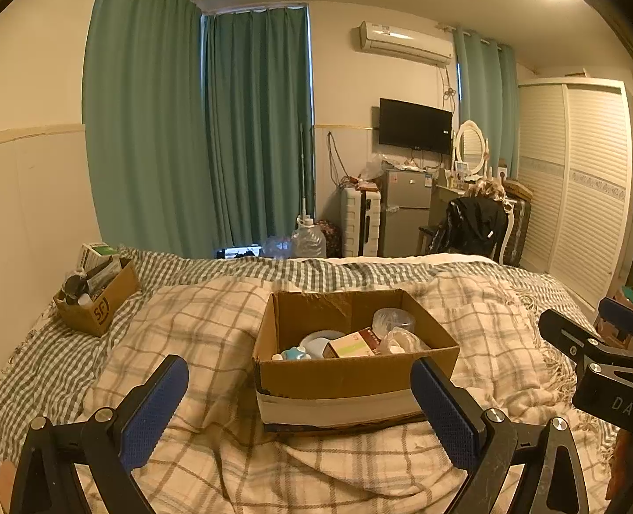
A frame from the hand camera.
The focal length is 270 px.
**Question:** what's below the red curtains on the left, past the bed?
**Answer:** The curtains are green, not red, and a large clear plastic bottle stands near them.

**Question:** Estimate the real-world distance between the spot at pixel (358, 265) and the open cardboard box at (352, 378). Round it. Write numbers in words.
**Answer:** forty-six centimetres

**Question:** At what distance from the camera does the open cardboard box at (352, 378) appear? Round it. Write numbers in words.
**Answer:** twenty-three centimetres

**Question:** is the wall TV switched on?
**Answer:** No, its screen is dark.

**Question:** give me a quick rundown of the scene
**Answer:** It's a bedroom seen from over a bed with checked and plaid bedding, with black gripper parts in the foreground. Open cardboard boxes holding assorted items sit on the bed. Behind it are green curtains, a suitcase, a small fridge, a wall-mounted TV, an air conditioner and a white louvered wardrobe.

